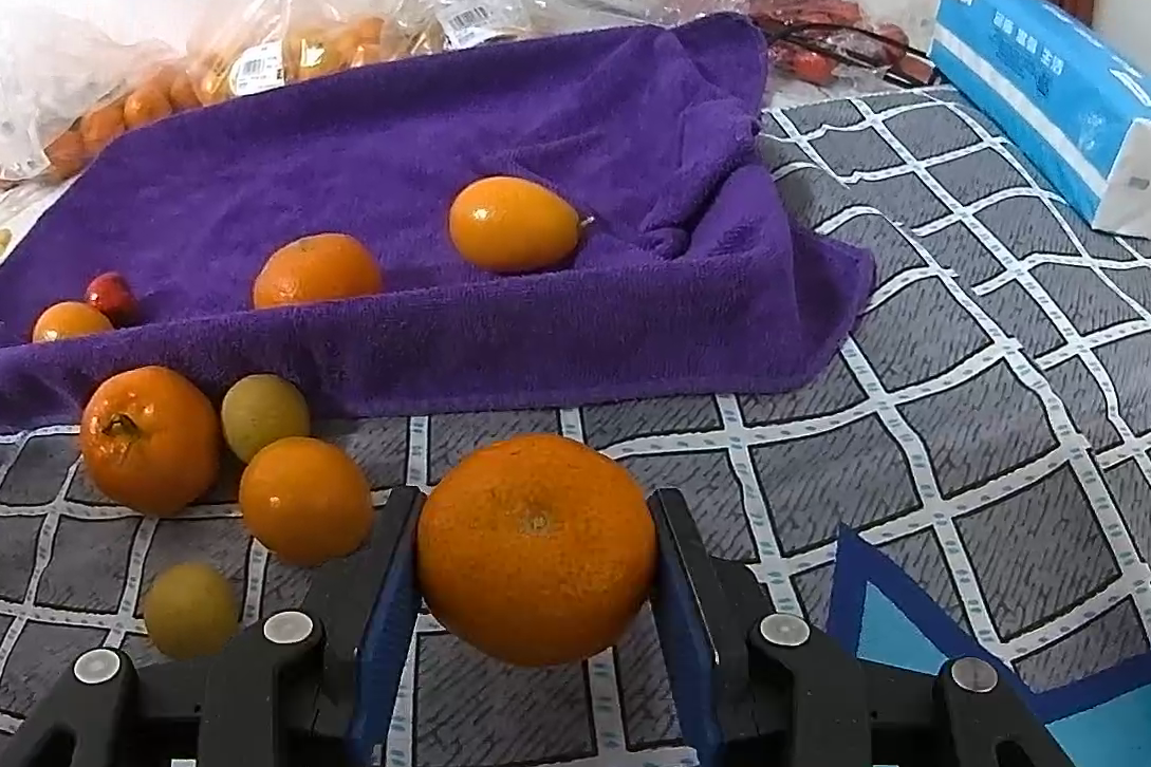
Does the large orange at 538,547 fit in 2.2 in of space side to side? Yes.
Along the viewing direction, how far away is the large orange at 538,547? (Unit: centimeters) Somewhere near 9 cm.
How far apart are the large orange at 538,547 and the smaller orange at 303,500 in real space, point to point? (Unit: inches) About 3 in, straight-line.
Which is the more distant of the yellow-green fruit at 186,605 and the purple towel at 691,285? It would be the purple towel.
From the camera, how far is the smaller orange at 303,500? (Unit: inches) About 5 in from the camera.
